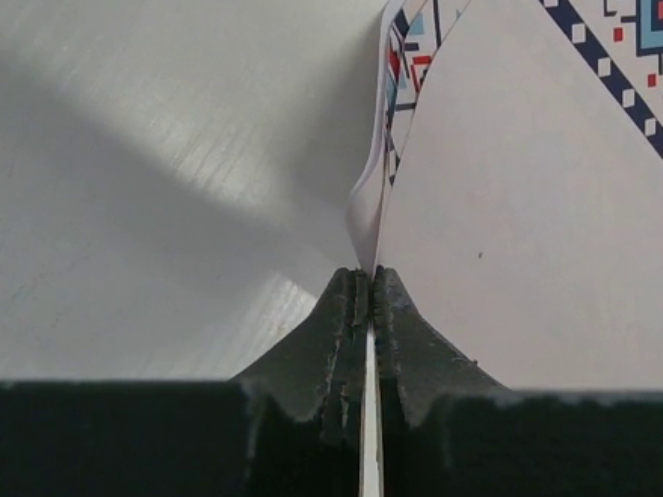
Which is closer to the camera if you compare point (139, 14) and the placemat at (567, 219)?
Point (139, 14)
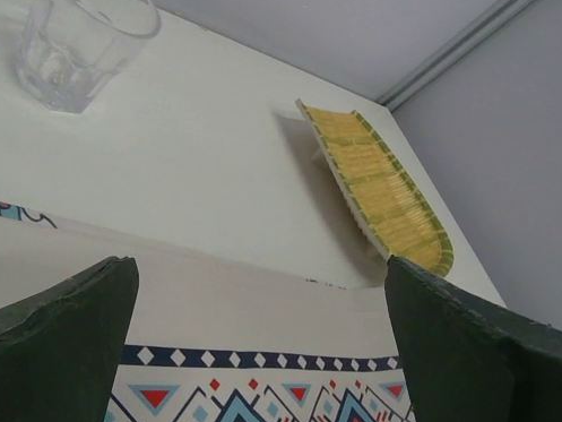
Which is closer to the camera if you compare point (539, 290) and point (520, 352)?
Point (520, 352)
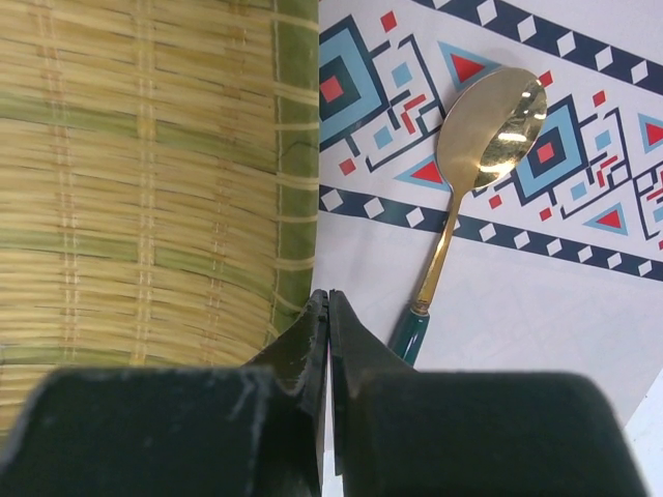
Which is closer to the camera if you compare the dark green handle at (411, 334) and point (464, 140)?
Point (464, 140)
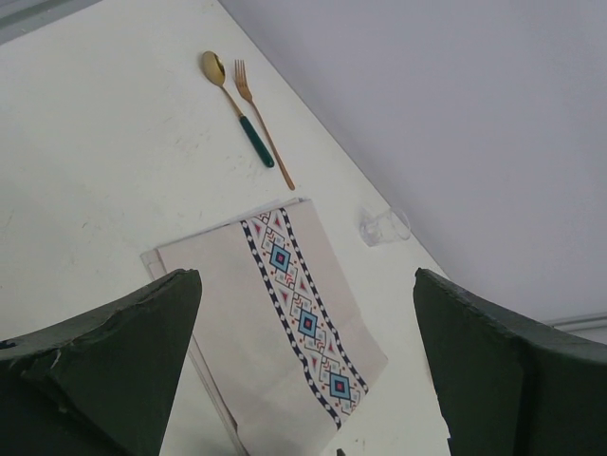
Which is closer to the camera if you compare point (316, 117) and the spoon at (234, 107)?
The spoon at (234, 107)
